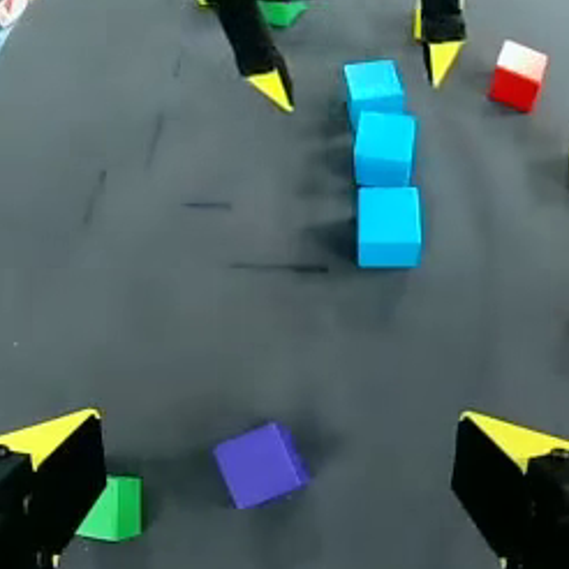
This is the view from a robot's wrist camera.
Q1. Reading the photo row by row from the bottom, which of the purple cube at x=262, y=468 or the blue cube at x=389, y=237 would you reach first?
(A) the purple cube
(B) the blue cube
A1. (A)

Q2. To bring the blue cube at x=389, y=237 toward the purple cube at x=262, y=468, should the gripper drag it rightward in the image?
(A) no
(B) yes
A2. (A)

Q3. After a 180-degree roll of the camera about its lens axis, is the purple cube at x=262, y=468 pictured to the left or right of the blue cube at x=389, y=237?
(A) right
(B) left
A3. (A)

